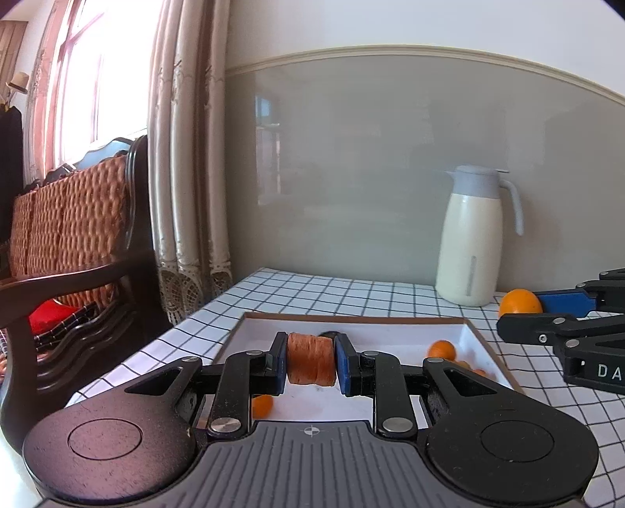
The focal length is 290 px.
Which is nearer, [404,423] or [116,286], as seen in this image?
[404,423]

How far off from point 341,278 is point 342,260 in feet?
0.152

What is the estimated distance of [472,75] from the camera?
509mm

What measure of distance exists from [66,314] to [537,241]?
1.280 m

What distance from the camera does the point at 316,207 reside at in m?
0.702

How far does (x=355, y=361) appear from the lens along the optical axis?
10.1 cm

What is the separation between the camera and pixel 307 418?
27.2 cm

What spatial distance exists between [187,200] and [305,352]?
2.066 feet

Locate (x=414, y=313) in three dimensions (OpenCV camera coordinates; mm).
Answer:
(187, 108, 509)

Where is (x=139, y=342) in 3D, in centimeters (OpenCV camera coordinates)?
(-49.9, 24.8, 70.8)

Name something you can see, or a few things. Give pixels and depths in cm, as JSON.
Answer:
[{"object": "cream jug", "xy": [471, 238], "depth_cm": 49.3}, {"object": "ribbed orange-brown fruit", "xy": [311, 358], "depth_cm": 12.0}, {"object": "white tray", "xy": [479, 344], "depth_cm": 33.1}]

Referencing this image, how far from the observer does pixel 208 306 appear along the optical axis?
0.529 m

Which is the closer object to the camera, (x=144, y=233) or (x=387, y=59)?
(x=387, y=59)

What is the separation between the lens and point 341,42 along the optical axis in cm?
58.9

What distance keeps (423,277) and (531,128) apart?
0.458 m

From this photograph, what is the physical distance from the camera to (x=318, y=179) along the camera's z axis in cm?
68.4

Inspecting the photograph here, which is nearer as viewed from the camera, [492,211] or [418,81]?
[492,211]

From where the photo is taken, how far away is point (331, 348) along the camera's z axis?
12.4 centimetres
